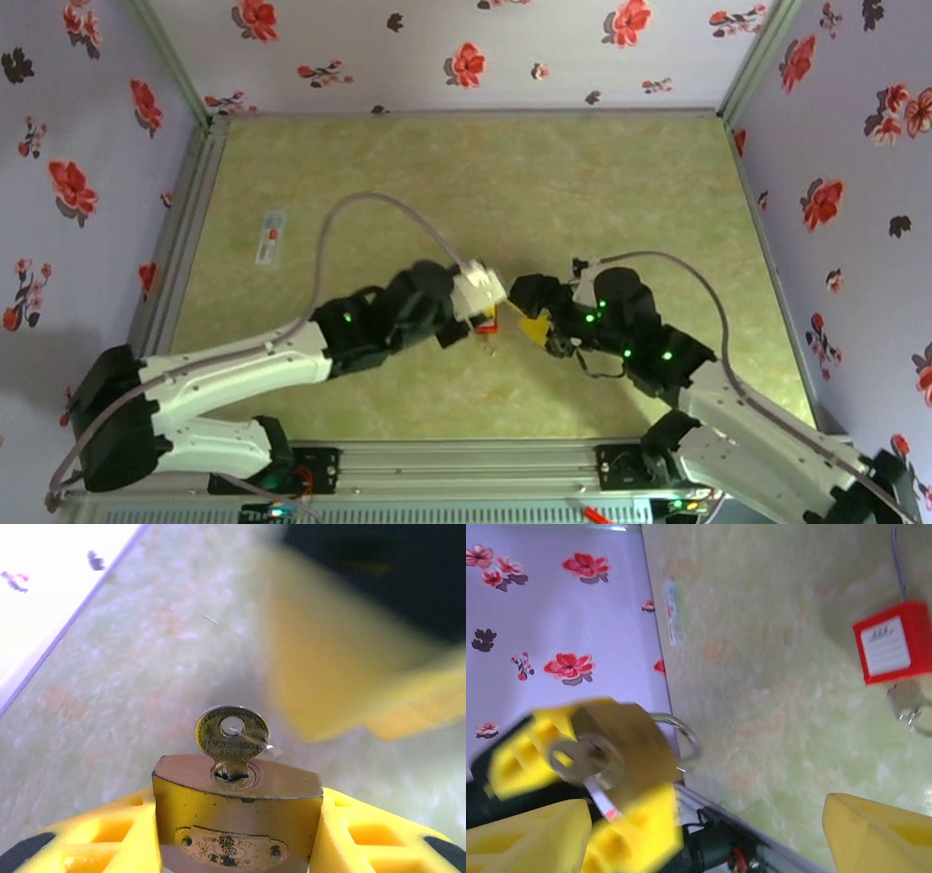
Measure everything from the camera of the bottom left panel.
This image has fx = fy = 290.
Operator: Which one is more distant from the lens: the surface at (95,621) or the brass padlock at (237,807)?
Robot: Of the pair the surface at (95,621) and the brass padlock at (237,807), the one farther out is the surface at (95,621).
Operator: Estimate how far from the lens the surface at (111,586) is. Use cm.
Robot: The estimated depth of the surface at (111,586) from the camera is 55.2 cm.
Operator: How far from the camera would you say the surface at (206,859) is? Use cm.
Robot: The depth of the surface at (206,859) is 7.4 cm.
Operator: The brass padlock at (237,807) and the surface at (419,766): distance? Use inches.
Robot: A straight line from the brass padlock at (237,807) to the surface at (419,766) would be 8.9 in long.
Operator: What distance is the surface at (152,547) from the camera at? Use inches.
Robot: Measured from the camera, the surface at (152,547) is 22.1 in away.
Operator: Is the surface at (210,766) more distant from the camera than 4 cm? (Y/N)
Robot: Y
